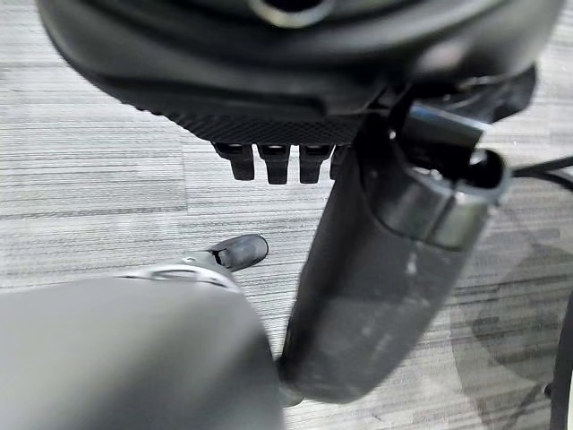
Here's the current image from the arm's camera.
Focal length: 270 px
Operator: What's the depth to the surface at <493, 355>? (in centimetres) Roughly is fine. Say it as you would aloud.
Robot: seventy-one centimetres
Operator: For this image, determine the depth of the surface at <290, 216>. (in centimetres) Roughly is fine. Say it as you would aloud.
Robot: sixty-one centimetres
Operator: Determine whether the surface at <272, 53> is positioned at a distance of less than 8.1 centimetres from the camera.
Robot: yes
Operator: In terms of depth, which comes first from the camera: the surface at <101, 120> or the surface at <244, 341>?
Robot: the surface at <244, 341>
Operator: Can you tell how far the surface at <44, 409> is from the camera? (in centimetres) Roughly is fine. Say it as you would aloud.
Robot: seven centimetres
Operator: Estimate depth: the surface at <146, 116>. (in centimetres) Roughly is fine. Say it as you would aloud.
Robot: fifty-five centimetres
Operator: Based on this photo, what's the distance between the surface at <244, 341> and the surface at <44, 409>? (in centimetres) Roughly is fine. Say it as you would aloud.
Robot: six centimetres
